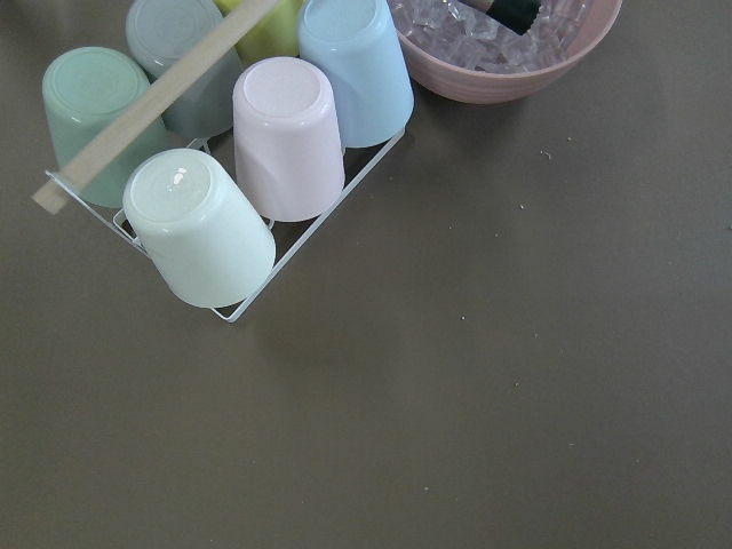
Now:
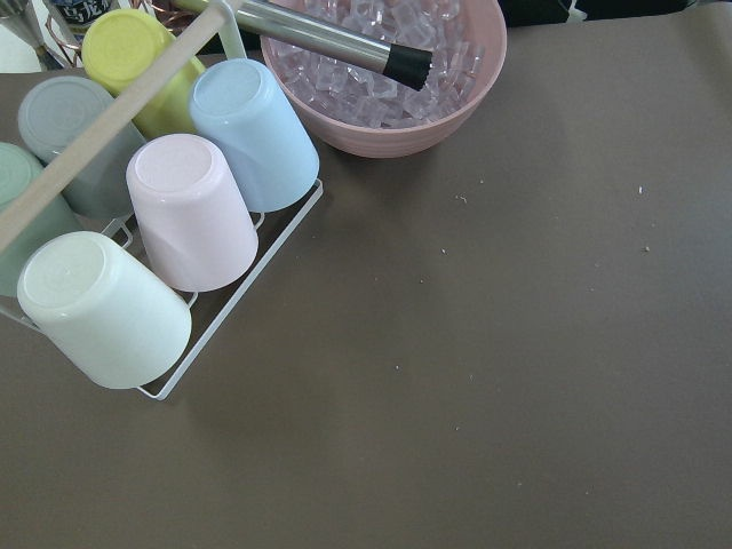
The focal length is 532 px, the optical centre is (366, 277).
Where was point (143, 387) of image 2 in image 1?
[219, 308]
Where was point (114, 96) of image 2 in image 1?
[224, 11]
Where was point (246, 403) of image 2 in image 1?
[312, 334]
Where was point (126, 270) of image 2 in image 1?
[229, 193]
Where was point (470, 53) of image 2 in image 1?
[578, 0]
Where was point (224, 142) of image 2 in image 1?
[330, 70]
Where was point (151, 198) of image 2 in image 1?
[257, 121]
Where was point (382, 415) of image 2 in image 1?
[443, 362]
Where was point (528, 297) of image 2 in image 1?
[603, 263]
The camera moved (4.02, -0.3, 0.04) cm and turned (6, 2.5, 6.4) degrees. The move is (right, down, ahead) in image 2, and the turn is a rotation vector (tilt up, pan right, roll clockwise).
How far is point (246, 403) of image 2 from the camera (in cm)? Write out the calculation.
Match in image 1: (312, 334)
Lens distortion: small
With the camera's turn undone = (312, 334) rotated by (-6, -2.5, -6.4) degrees = (297, 399)
Parallax in x = 297 - 246 = 51 px
Pixels from centre = 297 - 366 = -69 px
Depth = (focal length * move right - pixels from centre * move ahead) / parallax = (532 * 4.02 - (-69) * 0.04) / 51 = (2138.64 - (-2.76)) / 51 = 2141.4 / 51 = 42.0 cm
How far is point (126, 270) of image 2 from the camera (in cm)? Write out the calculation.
Match in image 1: (229, 193)
Lens distortion: small
With the camera's turn undone = (229, 193) rotated by (-6, -2.5, -6.4) degrees = (200, 266)
Parallax in x = 200 - 126 = 74 px
Pixels from centre = 200 - 366 = -166 px
Depth = (focal length * move right - pixels from centre * move ahead) / parallax = (532 * 4.02 - (-166) * 0.04) / 74 = (2138.64 - (-6.64)) / 74 = 2145.28 / 74 = 29.0 cm
